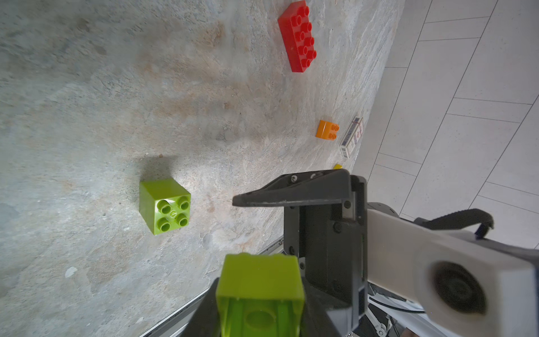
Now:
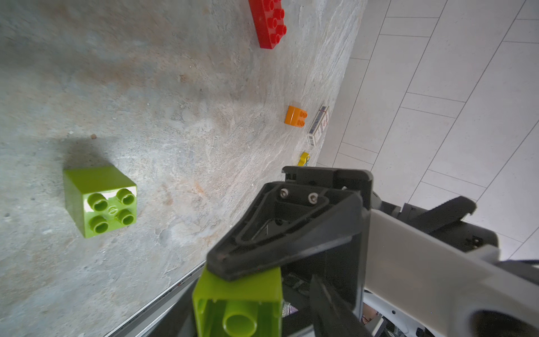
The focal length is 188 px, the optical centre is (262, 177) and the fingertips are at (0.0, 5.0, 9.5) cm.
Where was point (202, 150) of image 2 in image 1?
[240, 164]
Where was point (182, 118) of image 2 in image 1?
[225, 138]
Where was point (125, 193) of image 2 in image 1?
[183, 200]
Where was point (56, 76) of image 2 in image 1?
[141, 113]
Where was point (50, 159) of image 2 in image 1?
[133, 173]
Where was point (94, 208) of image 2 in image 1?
[161, 211]
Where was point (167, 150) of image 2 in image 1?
[212, 165]
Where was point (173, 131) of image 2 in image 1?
[217, 149]
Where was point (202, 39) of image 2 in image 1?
[242, 72]
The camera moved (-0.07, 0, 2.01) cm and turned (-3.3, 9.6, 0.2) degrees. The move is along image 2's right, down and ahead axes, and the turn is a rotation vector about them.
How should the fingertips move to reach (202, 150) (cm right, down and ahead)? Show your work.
In image 1: (240, 164)
Lens distortion: small
With the camera's turn undone = (240, 164) rotated by (3.3, -9.6, -0.2) degrees = (207, 153)
Parallax in x = 207 − 202 = 5 px, too small to triangulate
Depth ≈ 22.2 cm
Right of the camera ≈ -7.0 cm
Down from the camera ≈ -3.0 cm
From the fingertips = (right, down, depth) − fingertips = (-7.0, -3.0, 22.2) − (0.0, 5.0, 9.5) = (-7.0, -8.0, 12.7) cm
Between the fingers? no
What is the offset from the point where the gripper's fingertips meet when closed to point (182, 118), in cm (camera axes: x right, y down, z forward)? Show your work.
In image 1: (225, 138)
Lens distortion: small
With the camera's turn undone = (225, 138) rotated by (3.3, -9.6, -0.2) degrees = (190, 124)
Parallax in x = 190 − 182 = 8 px, too small to triangulate
Depth ≈ 18.4 cm
Right of the camera ≈ -7.8 cm
Down from the camera ≈ -5.4 cm
From the fingertips = (right, down, depth) − fingertips = (-7.8, -5.4, 18.4) − (0.0, 5.0, 9.5) = (-7.8, -10.4, 8.9) cm
Between the fingers? no
